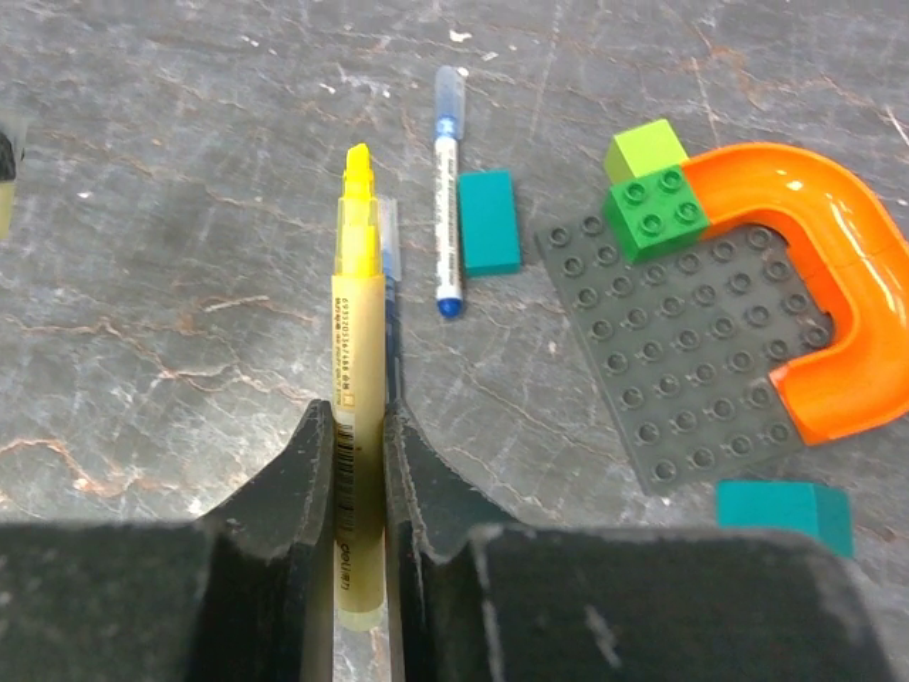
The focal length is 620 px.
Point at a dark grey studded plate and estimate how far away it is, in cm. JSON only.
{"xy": [679, 368], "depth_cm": 25.9}
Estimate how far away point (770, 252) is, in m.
0.266
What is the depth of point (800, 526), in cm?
22.5
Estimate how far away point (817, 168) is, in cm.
25.4
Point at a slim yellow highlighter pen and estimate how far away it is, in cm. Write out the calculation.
Location: (358, 327)
Edges: (333, 387), (385, 387)
Size in the image = 385 - 333 = 52 px
True size ~ 1.1 cm
Distance from the camera = focal length * true size / size in the image = 620 * 1.1 / 52 = 13.1 cm
